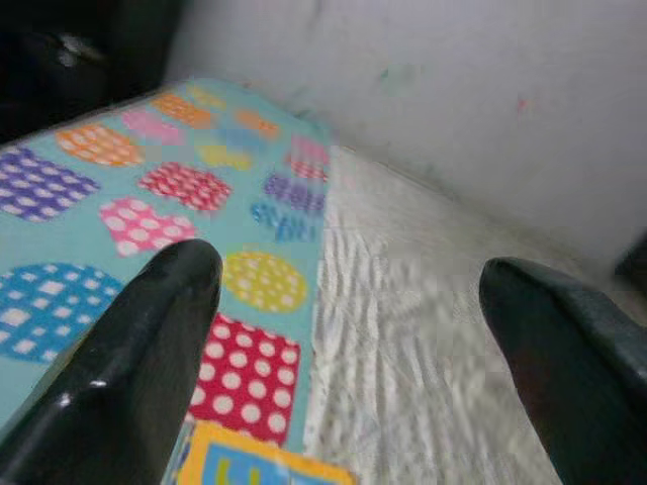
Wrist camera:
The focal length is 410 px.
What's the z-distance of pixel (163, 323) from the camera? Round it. ~3 in
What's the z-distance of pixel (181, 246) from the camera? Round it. ~4 in
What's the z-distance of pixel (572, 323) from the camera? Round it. ~3 in
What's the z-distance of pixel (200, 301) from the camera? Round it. ~3 in
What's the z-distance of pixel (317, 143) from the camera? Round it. ~48 in
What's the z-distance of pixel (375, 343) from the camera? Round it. ~22 in
